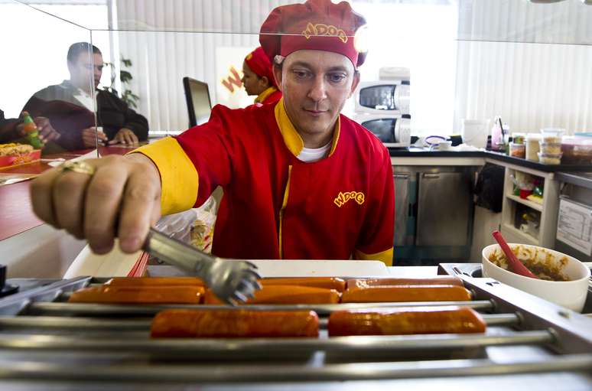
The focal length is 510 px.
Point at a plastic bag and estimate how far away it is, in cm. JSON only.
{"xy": [204, 226], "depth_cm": 120.1}
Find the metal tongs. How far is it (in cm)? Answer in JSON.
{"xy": [207, 268], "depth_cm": 46.4}
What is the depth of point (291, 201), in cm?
95.8
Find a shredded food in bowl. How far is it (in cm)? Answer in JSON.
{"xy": [534, 262], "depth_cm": 66.6}
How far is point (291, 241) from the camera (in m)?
0.982
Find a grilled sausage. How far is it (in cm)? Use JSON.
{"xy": [235, 324], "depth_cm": 46.6}
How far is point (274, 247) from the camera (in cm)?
97.7
